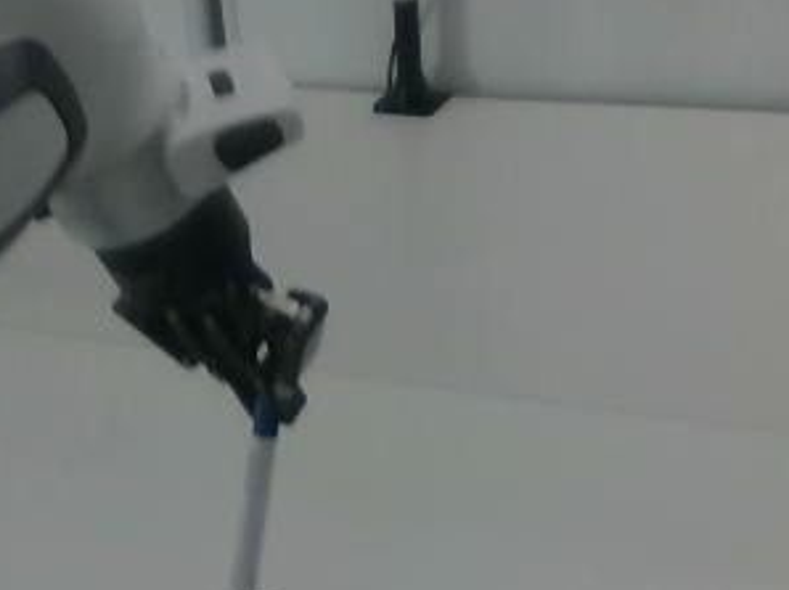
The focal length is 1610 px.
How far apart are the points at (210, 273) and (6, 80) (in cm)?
17.2
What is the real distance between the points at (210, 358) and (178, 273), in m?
0.094
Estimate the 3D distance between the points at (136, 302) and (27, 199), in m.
0.142
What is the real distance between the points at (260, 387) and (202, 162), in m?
0.166
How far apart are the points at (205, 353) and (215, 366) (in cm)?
1.8
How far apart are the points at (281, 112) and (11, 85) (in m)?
0.142
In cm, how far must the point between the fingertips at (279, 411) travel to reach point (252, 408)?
1.8
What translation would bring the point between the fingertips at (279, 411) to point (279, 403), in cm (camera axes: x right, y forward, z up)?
-0.1, -2.4, 0.4
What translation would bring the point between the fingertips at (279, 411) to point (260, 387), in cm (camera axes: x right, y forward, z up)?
-1.3, -4.1, 1.2
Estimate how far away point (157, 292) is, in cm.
79.1
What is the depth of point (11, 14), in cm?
66.1
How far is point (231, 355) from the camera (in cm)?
84.7
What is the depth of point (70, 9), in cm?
67.3
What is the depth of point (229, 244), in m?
0.789
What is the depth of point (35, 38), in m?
0.669
